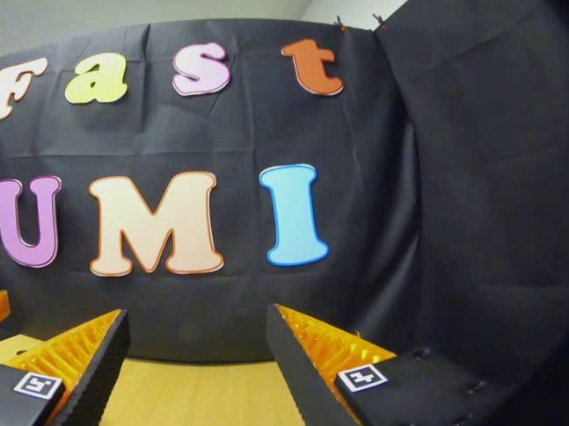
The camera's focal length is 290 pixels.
Tell me which of point (x=50, y=10) and point (x=200, y=45) is more distant from the lens. Reply in plain English. Depth comparison of point (x=50, y=10) and point (x=200, y=45): the farther is point (x=50, y=10).
In this picture, how far from the camera is point (x=31, y=32), in centimeters? Reply in plain English. The camera sees point (x=31, y=32) at a depth of 138.2 centimeters.
what depth is point (x=47, y=68) at
Answer in centimeters. Reply in plain English. From the viewpoint of this photo, point (x=47, y=68) is 65.7 centimeters away.
Let me know the depth of point (x=76, y=367). Answer in centimeters. Reply in plain English. From where the picture was taken, point (x=76, y=367) is about 6.9 centimeters away.
What's the camera depth reading for point (x=263, y=248), in centimeters? Reply in plain English. From the lens, point (x=263, y=248) is about 79.1 centimeters away.
What distance separates point (x=142, y=315) from the camera, in centimeters? Reply in plain English. Judging by eye, point (x=142, y=315) is 67.5 centimeters from the camera.
